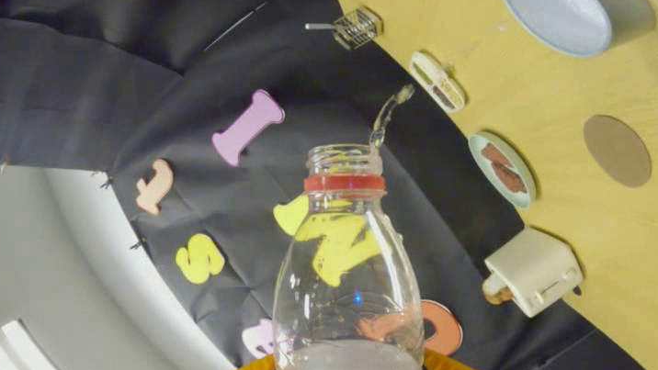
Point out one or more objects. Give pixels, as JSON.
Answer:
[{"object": "thin clear stream", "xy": [389, 108]}, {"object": "pale blue cup", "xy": [559, 7]}, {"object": "round brown coaster", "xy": [617, 151]}, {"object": "small wire basket", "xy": [357, 28]}, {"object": "clear plastic bottle", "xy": [346, 303]}]

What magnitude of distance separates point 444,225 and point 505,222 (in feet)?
0.59

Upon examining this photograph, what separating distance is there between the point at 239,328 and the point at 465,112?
1.24 metres

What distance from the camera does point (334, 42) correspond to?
0.89 meters

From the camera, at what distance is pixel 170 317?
1.30m

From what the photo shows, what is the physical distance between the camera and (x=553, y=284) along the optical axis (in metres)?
0.43

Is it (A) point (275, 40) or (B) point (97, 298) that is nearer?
(A) point (275, 40)

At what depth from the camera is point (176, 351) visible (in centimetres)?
131.7

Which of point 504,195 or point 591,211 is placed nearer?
point 591,211

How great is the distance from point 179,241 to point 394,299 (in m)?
1.30

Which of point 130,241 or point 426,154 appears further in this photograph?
point 130,241

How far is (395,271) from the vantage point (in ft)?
0.32

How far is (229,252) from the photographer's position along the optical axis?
1.09 m

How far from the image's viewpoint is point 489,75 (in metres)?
0.38

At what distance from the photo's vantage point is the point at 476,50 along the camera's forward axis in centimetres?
35.7

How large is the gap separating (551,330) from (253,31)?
161.3 cm

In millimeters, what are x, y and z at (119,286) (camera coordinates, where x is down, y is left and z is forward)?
(622, 1263, 1375)

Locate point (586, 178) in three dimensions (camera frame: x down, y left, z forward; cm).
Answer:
(-2.8, -33.4, 28.9)
